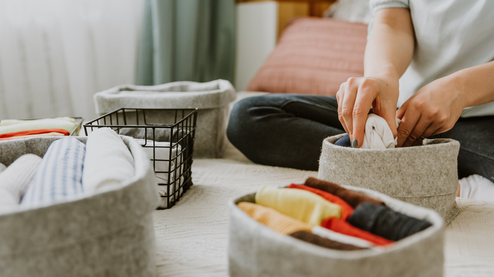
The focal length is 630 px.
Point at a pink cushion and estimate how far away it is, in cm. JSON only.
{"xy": [313, 57], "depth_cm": 181.7}
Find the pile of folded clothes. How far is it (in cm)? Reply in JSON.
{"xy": [330, 215], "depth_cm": 73.0}
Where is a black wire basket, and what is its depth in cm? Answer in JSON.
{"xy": [159, 143], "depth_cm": 107.2}
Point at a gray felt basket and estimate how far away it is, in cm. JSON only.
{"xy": [399, 172], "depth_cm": 89.1}
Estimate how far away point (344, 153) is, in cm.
90.2
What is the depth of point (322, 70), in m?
1.768
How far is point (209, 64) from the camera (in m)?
2.492
